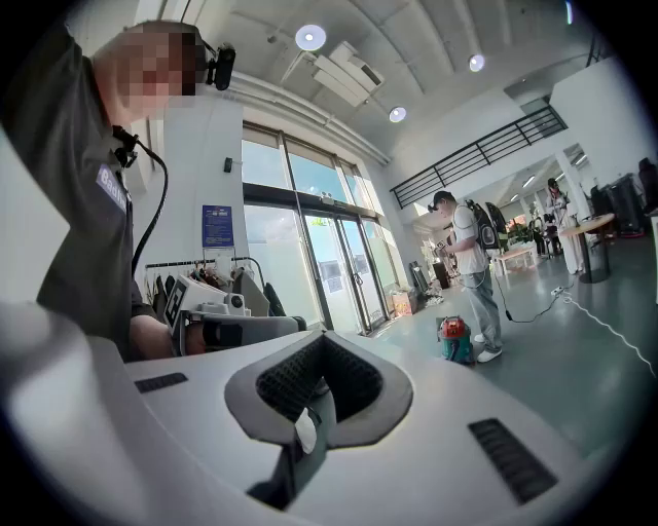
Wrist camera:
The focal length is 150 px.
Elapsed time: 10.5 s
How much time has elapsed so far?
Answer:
10.5 seconds have elapsed.
Let me check the distance from the spot at 414,264 to the vacuum cleaner at pixel 452,338.
Answer:
10.8ft.
distance from camera to the vacuum cleaner at pixel 452,338?
Answer:
3.6ft.
How far back from the lens is the spot at 336,322?
Answer:
7.6ft.
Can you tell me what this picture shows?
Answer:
It's a fisheye view of a bright, high-ceilinged indoor space with glass doors, where one person stands close by on the left and another in a cap and backpack stands near a red and teal machine on the floor.
What distance is the spot at 293,174 from the camera at?
Answer:
8.9ft.
